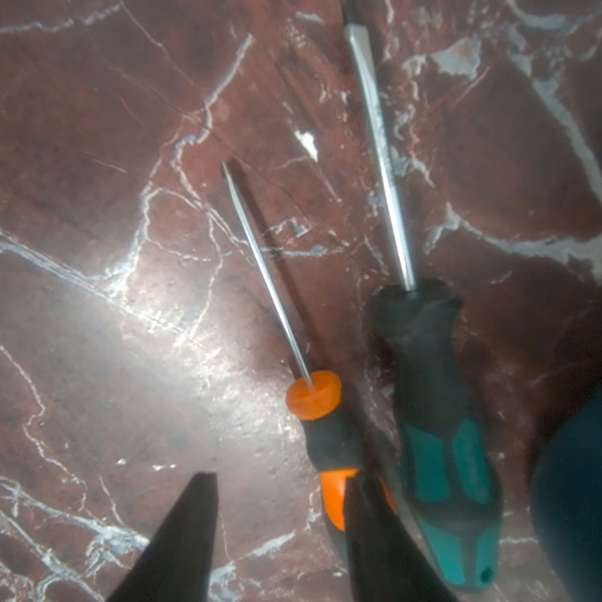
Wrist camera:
1. Need the left-right offset of the screwdriver at (449, 477) wrt the fingertips. In m, please.
right: 0.050 meters
2. How far ahead of your fingertips is the screwdriver at (449, 477), counting only the way the gripper faces in m?
about 0.005 meters
